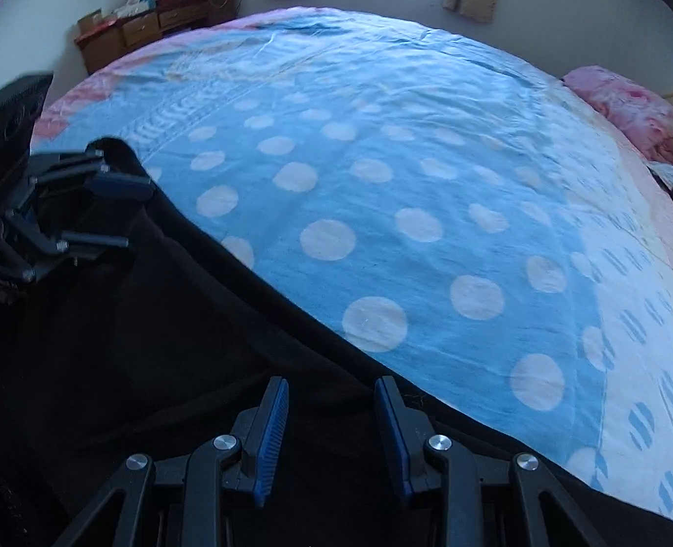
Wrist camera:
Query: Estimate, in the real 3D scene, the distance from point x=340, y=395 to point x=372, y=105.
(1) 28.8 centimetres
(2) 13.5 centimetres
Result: (1)
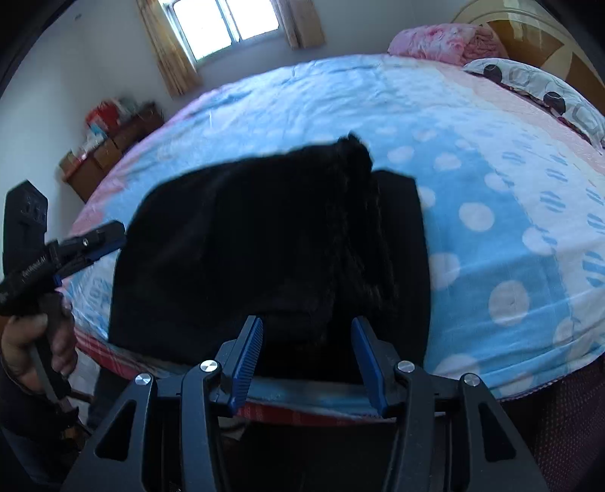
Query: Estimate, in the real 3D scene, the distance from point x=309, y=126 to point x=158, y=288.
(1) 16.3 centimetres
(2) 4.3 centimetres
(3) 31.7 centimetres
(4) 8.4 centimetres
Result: (3)
